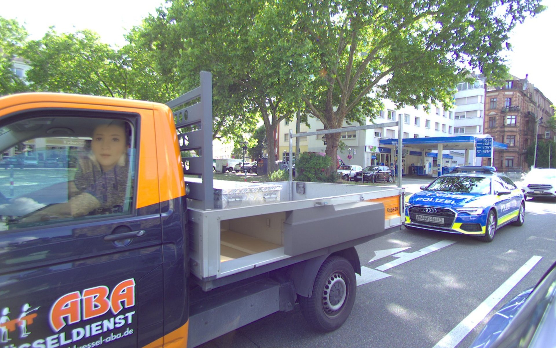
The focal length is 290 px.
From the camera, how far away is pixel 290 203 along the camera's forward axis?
4871mm

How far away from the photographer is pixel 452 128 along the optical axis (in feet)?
188

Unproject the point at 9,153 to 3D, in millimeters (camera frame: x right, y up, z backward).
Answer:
(-2187, 139, -2378)

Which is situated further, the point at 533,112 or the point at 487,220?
the point at 533,112

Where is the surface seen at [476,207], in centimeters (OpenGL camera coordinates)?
(423, -75, -603)

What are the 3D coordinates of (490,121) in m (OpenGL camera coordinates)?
(40.96, 9.05, -54.54)

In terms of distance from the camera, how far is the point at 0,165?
259 centimetres

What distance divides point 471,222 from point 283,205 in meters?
4.15

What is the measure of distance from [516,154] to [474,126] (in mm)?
8304

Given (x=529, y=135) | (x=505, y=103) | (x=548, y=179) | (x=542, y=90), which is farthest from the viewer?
(x=542, y=90)

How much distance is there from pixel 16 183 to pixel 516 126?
67.9 metres

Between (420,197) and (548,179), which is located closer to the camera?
(420,197)

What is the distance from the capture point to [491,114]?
178 ft

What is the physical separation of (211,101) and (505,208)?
7.53 meters

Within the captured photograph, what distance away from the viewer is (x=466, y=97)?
56.5 m

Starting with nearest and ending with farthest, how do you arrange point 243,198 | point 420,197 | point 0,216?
point 0,216 → point 243,198 → point 420,197

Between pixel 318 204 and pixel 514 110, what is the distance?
64.4 meters

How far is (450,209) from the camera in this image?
20.5ft

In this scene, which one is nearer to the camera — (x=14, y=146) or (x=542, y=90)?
(x=14, y=146)

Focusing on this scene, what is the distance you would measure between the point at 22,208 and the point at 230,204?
259 centimetres

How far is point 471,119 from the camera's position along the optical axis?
55.7m

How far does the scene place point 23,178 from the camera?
1463mm

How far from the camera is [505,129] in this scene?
173 ft
